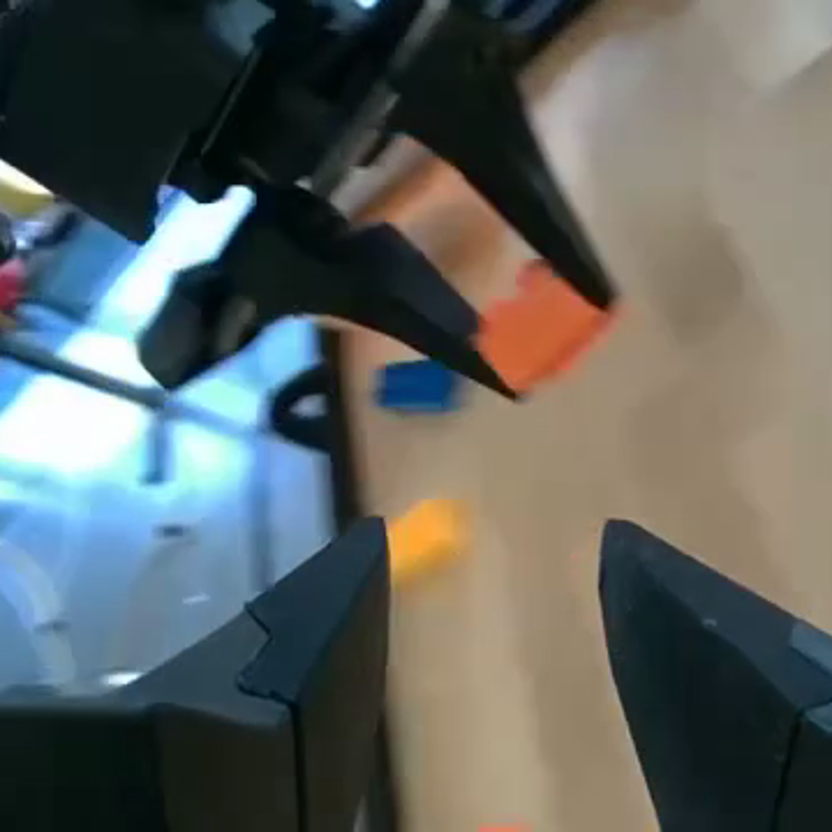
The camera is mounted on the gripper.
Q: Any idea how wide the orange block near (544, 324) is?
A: 32 mm
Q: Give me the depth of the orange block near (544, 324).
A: 209 mm
